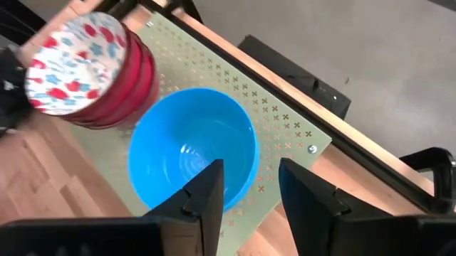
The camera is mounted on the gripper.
How far is the blue bowl at <194, 131> from the end effector fingertips?
6.1in
How far are the tips of the gripper jaws from the white floral mini bowl at <73, 70>?
10.9in
